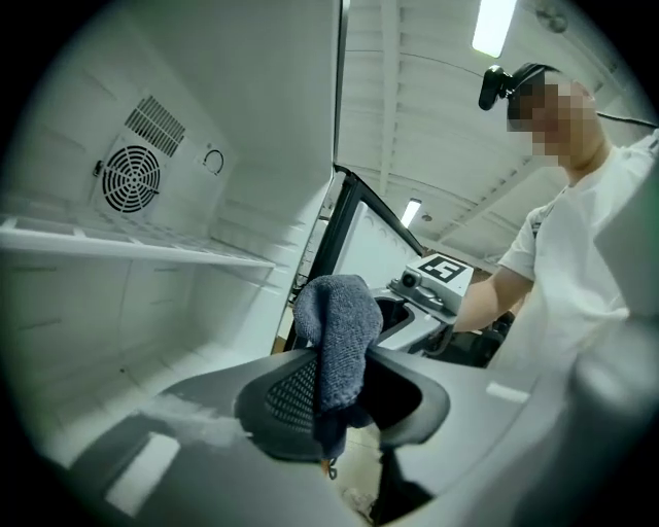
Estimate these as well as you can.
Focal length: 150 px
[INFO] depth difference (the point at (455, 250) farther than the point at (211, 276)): 3148mm.
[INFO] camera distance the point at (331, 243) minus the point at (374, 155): -1775mm.
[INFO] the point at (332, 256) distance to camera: 280mm.
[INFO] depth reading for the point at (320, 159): 223mm.
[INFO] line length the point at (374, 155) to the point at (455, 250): 3101mm.
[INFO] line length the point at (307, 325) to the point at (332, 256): 193mm.
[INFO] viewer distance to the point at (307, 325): 96mm.
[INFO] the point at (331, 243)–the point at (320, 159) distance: 146mm.
